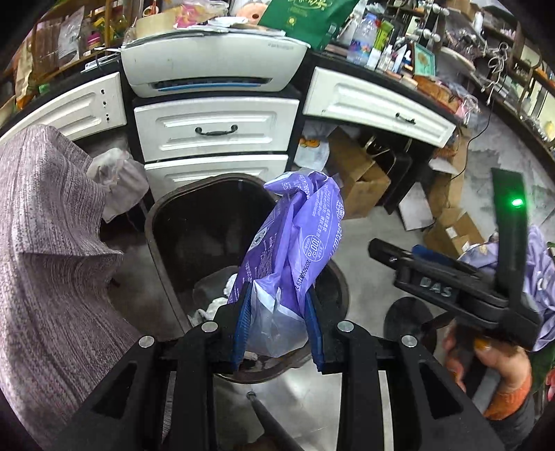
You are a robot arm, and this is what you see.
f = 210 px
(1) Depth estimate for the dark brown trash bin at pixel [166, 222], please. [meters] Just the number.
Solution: 0.312
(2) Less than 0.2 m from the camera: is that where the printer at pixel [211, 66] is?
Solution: Nope.
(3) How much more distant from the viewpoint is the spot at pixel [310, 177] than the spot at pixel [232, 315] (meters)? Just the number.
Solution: 0.053
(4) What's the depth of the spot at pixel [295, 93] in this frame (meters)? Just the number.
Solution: 0.481
